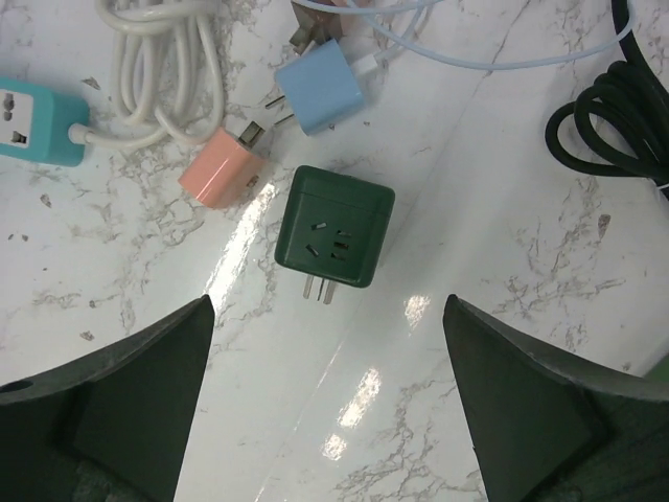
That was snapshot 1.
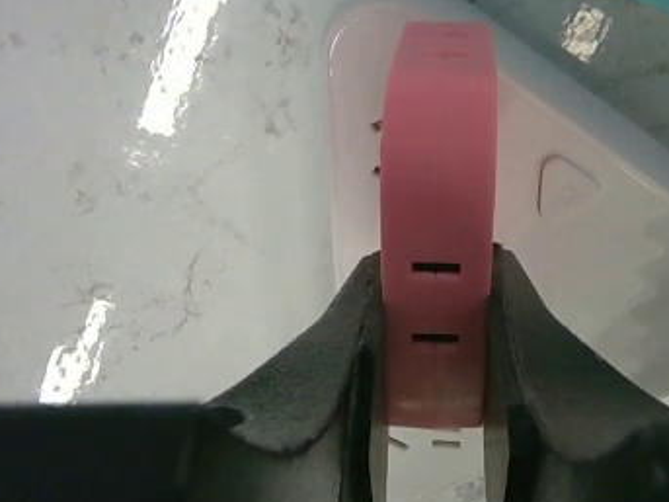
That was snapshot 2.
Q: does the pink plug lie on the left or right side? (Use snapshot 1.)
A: Left
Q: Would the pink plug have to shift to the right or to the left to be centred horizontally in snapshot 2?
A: Left
